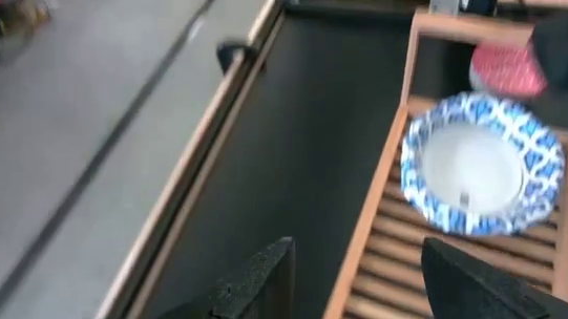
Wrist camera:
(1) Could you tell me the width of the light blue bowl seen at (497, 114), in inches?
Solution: 7.1 inches
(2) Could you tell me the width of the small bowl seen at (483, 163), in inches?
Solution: 7.1 inches
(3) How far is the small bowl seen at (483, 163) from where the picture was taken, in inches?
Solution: 17.3 inches
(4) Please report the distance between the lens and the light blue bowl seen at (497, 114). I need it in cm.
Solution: 42.7 centimeters
